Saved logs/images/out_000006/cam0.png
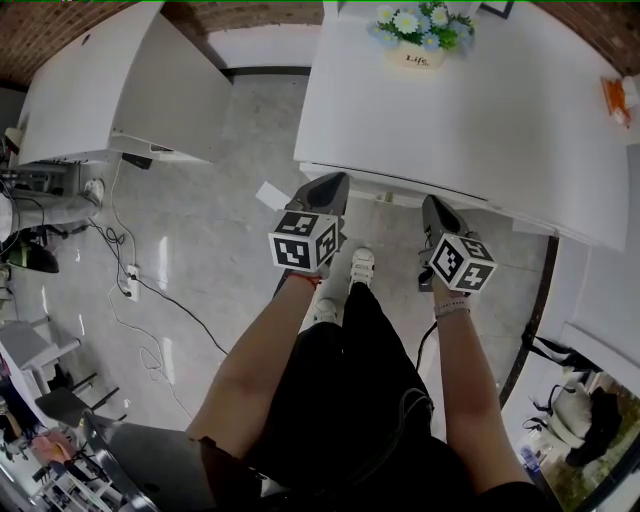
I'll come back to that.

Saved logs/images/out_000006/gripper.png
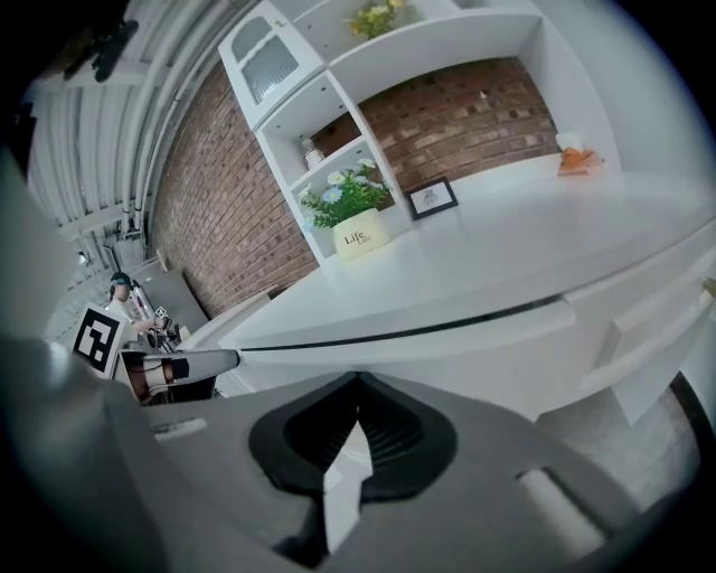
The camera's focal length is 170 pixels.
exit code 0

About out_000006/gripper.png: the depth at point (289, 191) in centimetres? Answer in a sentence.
The estimated depth of point (289, 191) from the camera is 43.9 centimeters.
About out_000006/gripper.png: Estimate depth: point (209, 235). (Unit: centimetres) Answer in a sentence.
In camera coordinates, point (209, 235) has a depth of 106.5 centimeters.
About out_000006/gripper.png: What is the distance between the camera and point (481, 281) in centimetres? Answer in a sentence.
The range from the camera to point (481, 281) is 7.8 centimeters.
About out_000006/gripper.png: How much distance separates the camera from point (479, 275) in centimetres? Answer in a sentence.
The z-distance from the camera to point (479, 275) is 8.4 centimeters.
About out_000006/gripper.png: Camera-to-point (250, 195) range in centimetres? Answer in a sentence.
Point (250, 195) has a depth from the camera of 81.9 centimeters.
